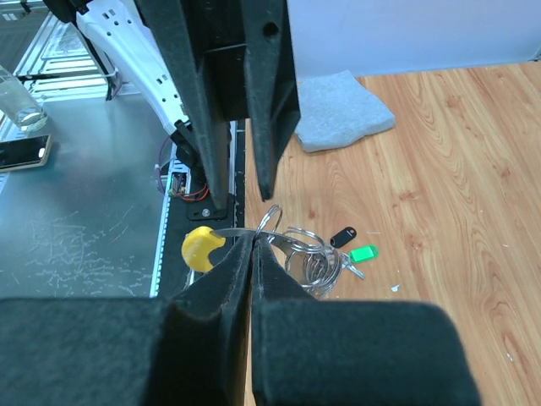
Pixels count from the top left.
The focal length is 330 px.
| measured depth of pixel (527, 277) | 480 mm |
| pixel (517, 60) range from camera | 779 mm |
| pixel (385, 328) distance from lens | 32 mm |
| pixel (527, 277) → pixel (498, 215) length | 106 mm |
| larger camera distance pixel (498, 215) or pixel (494, 386) | pixel (498, 215) |
| depth reading for pixel (443, 189) | 569 mm |
| pixel (163, 277) camera range | 521 mm |
